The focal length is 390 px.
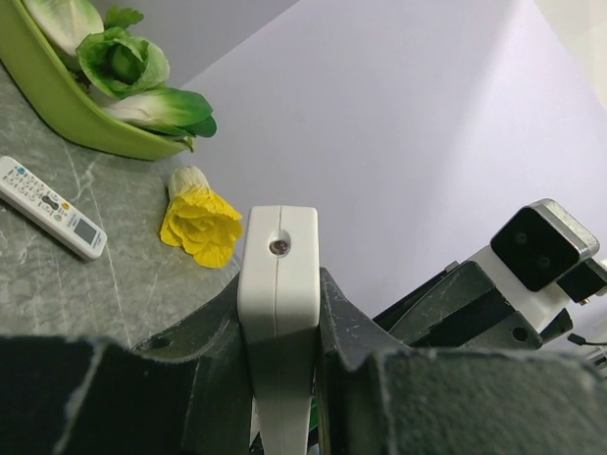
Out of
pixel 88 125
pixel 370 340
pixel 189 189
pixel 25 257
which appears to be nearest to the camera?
pixel 370 340

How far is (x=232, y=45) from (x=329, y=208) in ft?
1.52

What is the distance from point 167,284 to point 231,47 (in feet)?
2.14

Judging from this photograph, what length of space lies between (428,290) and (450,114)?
74.6 centimetres

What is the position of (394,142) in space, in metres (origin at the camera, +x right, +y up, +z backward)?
(0.208, 0.193, -0.874)

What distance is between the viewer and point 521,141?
0.84 metres

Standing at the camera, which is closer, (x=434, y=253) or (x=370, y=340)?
(x=370, y=340)

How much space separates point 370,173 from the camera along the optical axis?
88.0 cm

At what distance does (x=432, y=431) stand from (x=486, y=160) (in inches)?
36.36

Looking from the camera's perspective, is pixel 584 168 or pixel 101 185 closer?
pixel 101 185

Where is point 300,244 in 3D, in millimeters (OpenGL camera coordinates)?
(-1, -4, -99)

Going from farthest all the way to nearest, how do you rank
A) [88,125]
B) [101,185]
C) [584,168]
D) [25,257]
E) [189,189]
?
1. [584,168]
2. [189,189]
3. [101,185]
4. [88,125]
5. [25,257]

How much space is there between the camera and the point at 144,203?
0.63 meters

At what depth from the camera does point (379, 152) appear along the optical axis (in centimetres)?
87.8

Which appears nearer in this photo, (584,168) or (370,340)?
(370,340)

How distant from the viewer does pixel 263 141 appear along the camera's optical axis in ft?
3.01

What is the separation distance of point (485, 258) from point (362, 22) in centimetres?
81.8

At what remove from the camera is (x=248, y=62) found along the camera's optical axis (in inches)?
36.71

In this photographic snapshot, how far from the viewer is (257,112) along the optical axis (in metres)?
0.92

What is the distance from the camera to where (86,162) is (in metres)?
0.55

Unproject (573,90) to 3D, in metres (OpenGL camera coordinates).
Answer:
(0.591, 0.300, -0.830)

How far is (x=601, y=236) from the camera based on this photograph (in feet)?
2.65

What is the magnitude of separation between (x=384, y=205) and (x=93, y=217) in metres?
0.59
